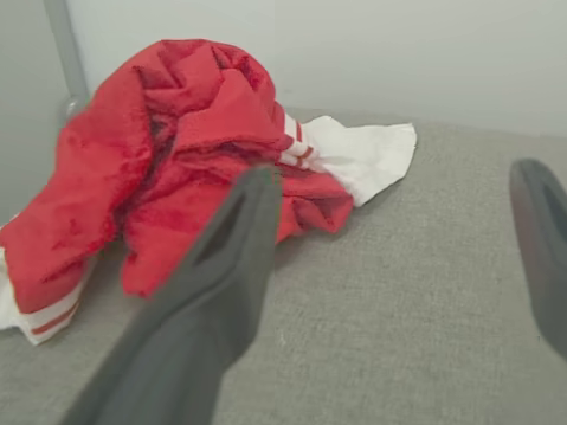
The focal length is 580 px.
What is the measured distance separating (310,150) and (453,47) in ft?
1.091

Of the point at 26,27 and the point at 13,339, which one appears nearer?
the point at 13,339

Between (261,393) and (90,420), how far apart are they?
0.198 metres

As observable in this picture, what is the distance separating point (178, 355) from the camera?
0.076 meters

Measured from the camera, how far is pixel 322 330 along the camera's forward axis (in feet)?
0.925

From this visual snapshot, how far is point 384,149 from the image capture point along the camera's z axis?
1.330 ft

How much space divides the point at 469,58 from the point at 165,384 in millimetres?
579

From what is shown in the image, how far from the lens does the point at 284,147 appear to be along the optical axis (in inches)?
12.60

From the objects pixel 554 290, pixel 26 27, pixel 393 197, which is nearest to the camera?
pixel 554 290

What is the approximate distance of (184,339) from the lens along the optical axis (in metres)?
0.078

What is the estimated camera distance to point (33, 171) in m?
0.760

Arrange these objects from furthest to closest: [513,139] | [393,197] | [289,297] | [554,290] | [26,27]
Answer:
1. [26,27]
2. [513,139]
3. [393,197]
4. [289,297]
5. [554,290]

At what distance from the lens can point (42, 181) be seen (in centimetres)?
77.5

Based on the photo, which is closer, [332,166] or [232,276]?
[232,276]

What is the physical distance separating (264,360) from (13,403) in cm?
10.5

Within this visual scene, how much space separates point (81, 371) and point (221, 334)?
0.224m

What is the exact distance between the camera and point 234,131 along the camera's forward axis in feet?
1.021

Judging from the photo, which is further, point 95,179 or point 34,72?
point 34,72

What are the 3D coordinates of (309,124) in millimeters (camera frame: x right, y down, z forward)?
(20, -67, 451)

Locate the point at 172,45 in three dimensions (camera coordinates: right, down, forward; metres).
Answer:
(-0.068, -0.104, 0.373)

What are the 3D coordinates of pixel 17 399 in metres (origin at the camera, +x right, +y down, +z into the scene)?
(-0.109, 0.077, 0.283)

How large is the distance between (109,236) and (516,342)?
20.2 centimetres

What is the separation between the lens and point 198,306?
0.268 ft
